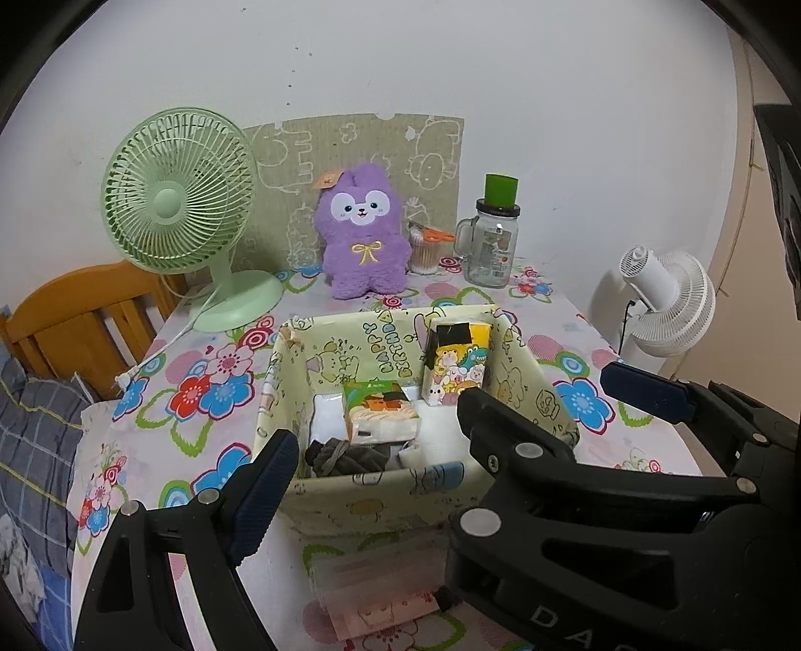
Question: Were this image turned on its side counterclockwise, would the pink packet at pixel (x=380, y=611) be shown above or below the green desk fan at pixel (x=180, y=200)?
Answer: above

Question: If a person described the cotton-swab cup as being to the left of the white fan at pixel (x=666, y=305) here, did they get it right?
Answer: yes

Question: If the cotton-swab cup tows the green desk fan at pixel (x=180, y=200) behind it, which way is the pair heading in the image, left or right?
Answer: right

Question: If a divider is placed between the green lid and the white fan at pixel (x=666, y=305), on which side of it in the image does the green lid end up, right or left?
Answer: left

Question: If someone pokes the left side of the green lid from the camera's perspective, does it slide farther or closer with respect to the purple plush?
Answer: farther

